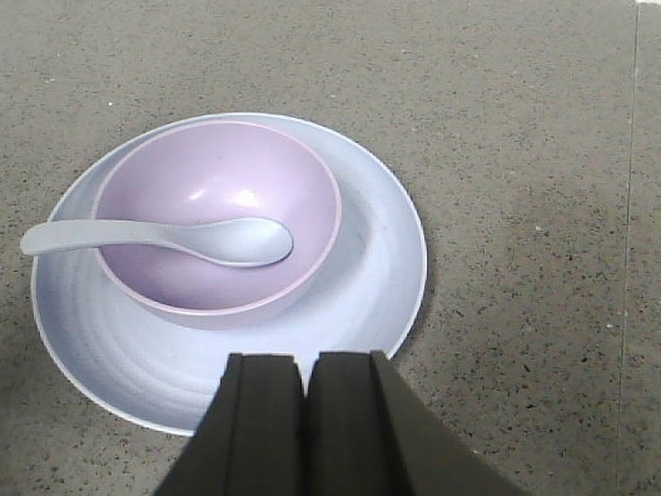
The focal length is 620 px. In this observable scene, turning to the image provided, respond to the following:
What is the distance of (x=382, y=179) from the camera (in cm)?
39.5

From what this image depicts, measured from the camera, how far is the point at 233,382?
0.099 meters

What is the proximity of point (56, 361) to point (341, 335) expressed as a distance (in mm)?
150

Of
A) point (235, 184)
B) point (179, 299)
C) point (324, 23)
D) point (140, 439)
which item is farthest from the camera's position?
point (324, 23)

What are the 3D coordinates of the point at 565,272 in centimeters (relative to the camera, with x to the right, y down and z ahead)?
(14.3, 1.5, 38.7)

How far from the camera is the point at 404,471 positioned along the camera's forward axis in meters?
0.078

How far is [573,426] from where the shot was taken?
331 millimetres

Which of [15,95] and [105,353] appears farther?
[15,95]

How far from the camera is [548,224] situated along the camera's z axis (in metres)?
0.409

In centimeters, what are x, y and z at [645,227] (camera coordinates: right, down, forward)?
(20.2, -1.4, 41.1)

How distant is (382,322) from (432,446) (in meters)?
0.263

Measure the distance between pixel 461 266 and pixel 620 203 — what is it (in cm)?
12.3

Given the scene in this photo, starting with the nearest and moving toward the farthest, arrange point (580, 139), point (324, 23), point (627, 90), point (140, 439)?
1. point (140, 439)
2. point (580, 139)
3. point (627, 90)
4. point (324, 23)

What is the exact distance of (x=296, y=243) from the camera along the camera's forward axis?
1.219 ft

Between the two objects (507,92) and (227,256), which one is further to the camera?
(507,92)

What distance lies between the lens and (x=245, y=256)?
37.1 cm

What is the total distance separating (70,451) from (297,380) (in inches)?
10.27

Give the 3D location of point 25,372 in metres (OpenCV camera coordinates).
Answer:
(-0.168, 0.069, 0.340)

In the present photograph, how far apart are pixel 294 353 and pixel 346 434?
0.835 ft

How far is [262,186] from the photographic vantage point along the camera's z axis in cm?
38.4

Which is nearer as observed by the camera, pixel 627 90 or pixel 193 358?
pixel 193 358

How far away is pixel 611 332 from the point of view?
364mm

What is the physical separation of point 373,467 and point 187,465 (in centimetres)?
2.5
